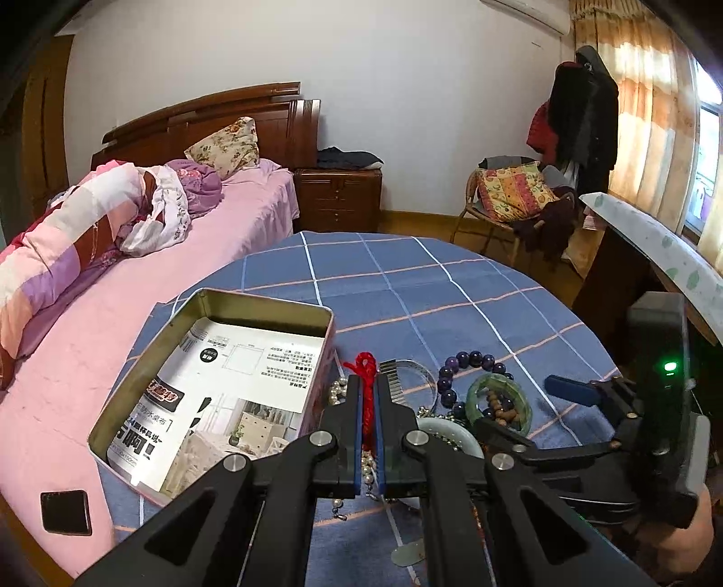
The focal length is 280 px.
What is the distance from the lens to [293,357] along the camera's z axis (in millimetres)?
250

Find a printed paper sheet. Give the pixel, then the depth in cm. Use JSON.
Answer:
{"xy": [226, 398], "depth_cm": 20.7}

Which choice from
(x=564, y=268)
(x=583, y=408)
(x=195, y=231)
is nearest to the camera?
(x=583, y=408)

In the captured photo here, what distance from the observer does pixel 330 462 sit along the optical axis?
7.2cm

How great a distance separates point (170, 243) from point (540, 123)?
219.3 centimetres

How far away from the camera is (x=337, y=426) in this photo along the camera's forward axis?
8.5 cm

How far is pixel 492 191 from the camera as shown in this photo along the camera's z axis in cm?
126.9

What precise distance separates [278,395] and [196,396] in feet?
0.245

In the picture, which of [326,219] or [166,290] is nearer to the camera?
[166,290]

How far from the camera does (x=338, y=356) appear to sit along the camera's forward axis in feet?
0.862

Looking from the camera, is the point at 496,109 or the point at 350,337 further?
the point at 496,109

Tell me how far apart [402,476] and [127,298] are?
756 millimetres

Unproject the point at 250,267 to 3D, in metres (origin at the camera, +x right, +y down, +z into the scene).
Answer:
(-0.155, -0.059, 0.352)

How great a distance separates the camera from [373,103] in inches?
60.38

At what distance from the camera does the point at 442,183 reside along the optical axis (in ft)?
6.451

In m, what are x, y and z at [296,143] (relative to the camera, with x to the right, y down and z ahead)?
(-0.424, -1.045, 1.470)

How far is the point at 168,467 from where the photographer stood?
0.145 m

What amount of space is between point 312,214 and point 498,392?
5.370 ft
